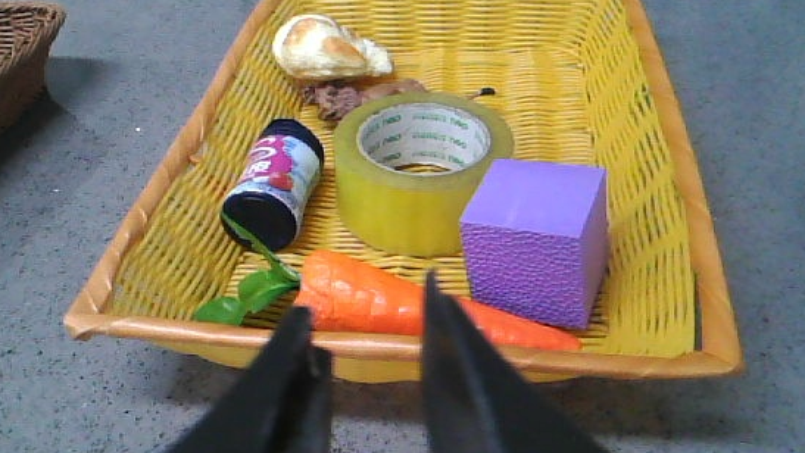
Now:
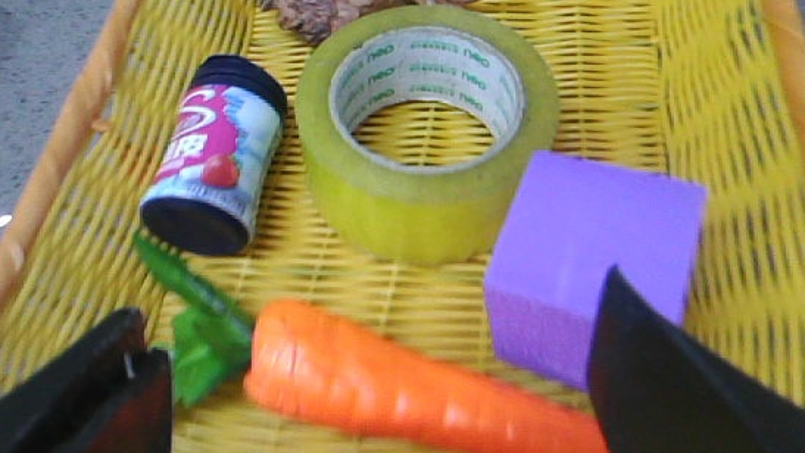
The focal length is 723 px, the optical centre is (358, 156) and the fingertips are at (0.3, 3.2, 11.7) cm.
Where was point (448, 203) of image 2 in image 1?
[437, 192]
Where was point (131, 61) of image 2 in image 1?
[216, 127]
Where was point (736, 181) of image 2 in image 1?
[637, 190]
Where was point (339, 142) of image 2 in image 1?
[363, 160]
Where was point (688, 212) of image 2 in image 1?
[593, 180]
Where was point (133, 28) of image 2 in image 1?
[219, 106]
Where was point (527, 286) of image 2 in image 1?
[488, 220]
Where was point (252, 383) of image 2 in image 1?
[301, 294]
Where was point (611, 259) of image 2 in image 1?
[542, 204]
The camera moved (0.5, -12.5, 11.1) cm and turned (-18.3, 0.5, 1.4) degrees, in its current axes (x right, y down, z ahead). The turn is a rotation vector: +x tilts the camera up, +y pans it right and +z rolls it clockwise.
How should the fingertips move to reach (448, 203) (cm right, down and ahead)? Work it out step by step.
Same point in image 1: (437, 192)
Lens distortion: small
Corrected for the turn = (437, 192) rotated by (18.3, -0.5, -1.4) degrees = (431, -46)
Parallax in y = -46 − 203 = -249 px
Pixels from centre = -46 − 156 = -202 px
Depth = (focal length × move down − pixels from centre × move ahead) / parallax = (723 × (-12.5) − (-202) × 11.1) / (-249) = (-9037.5 − (-2242.2)) / (-249) = -6795.3 / (-249) = 27.3 cm
Right of the camera = (x − centre x) × depth / focal length = (448 − 358) × 27.3 / 723 = 3.4 cm
Down from the camera = (y − centre y) × depth / focal length = (203 − 156) × 27.3 / 723 = 1.8 cm
From the fingertips = (right, down, depth) − fingertips = (3.4, 1.8, 27.3) − (0.3, 3.2, 11.7) = (3.1, -1.4, 15.6) cm
If I closed now, would that point be between the fingertips? no
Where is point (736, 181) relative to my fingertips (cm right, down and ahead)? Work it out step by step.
Same point in image 1: (637, 190)
Lens distortion: small
Corrected for the turn = (637, 190) rotated by (18.3, -0.5, -1.4) degrees = (638, -53)
Parallax in y = -53 − 181 = -234 px
Pixels from centre = -53 − 156 = -209 px
Depth = (focal length × move down − pixels from centre × move ahead) / parallax = (723 × (-12.5) − (-209) × 11.1) / (-234) = (-9037.5 − (-2319.9)) / (-234) = -6717.6 / (-234) = 28.7 cm
Right of the camera ≈ 14.8 cm
Down from the camera ≈ 1.0 cm
From the fingertips = (right, down, depth) − fingertips = (14.8, 1.0, 28.7) − (0.3, 3.2, 11.7) = (14.5, -2.2, 17.0) cm
If I closed now, would that point be between the fingertips? no
